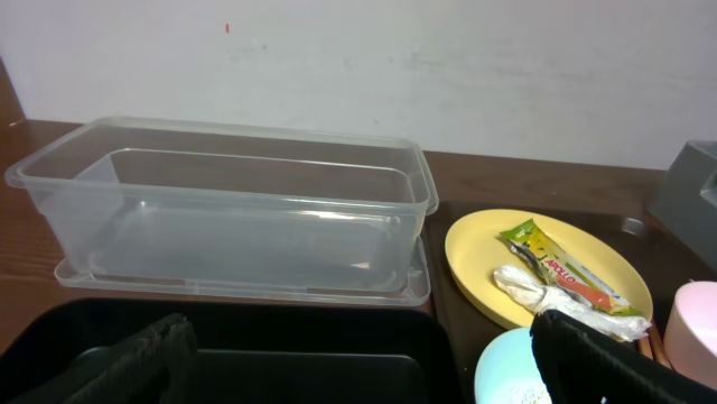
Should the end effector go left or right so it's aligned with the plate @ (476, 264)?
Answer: My answer: right.
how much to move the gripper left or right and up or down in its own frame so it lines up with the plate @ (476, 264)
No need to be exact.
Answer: Move the gripper 0.12 m right and 0.14 m down.
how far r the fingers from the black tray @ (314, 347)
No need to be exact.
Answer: I estimate 0.19 m.
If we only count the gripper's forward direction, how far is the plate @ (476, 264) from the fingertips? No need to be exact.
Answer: That'd be 0.23 m.
